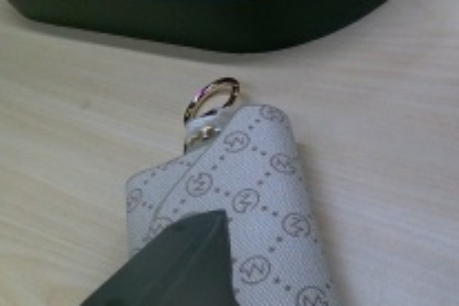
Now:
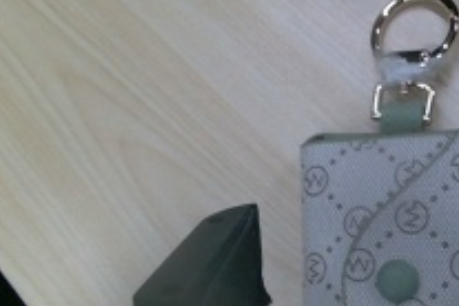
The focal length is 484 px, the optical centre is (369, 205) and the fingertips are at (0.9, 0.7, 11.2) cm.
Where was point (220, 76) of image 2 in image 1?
[74, 183]
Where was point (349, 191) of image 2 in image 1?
[157, 194]
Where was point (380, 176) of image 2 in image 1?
[179, 175]
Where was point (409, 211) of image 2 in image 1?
[196, 181]
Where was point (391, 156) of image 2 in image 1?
[187, 162]
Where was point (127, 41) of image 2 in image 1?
out of view
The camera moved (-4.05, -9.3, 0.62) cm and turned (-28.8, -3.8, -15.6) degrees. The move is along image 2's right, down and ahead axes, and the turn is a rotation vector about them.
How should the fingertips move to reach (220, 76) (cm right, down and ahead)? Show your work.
In image 1: (74, 183)
Lens distortion: small
Without the rotation = (74, 183) rotated by (28.8, 3.8, 15.6) degrees = (115, -177)
Disparity in y = -177 - 76 = -253 px
Pixels from centre = -177 - 205 = -382 px
Depth = (focal length * move down - pixels from centre * move ahead) / disparity = (484 * (-9.3) - (-382) * 0.62) / (-253) = (-4501.2 - (-236.84)) / (-253) = -4264.36 / (-253) = 16.9 cm
Right of the camera = (x - centre x) * depth / focal length = (220 - 369) * 16.9 / 484 = -5.2 cm
Down from the camera = (y - centre y) * depth / focal length = (76 - 205) * 16.9 / 484 = -4.5 cm
From the fingertips = (right, down, depth) - fingertips = (-5.2, -4.5, 16.9) - (0.9, 0.7, 11.2) = (-6.1, -5.2, 5.7) cm
Between the fingers? no
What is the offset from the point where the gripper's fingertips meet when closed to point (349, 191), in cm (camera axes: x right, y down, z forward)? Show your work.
In image 1: (157, 194)
Lens distortion: small
Without the rotation = (157, 194) rotated by (28.8, 3.8, 15.6) degrees = (208, -135)
Disparity in y = -135 - 191 = -326 px
Pixels from centre = -135 - 205 = -340 px
Depth = (focal length * move down - pixels from centre * move ahead) / disparity = (484 * (-9.3) - (-340) * 0.62) / (-326) = (-4501.2 - (-210.8)) / (-326) = -4290.4 / (-326) = 13.2 cm
Right of the camera = (x - centre x) * depth / focal length = (349 - 369) * 13.2 / 484 = -0.5 cm
Down from the camera = (y - centre y) * depth / focal length = (191 - 205) * 13.2 / 484 = -0.4 cm
From the fingertips = (right, down, depth) - fingertips = (-0.5, -0.4, 13.2) - (0.9, 0.7, 11.2) = (-1.4, -1.1, 2.0) cm
Between the fingers? no
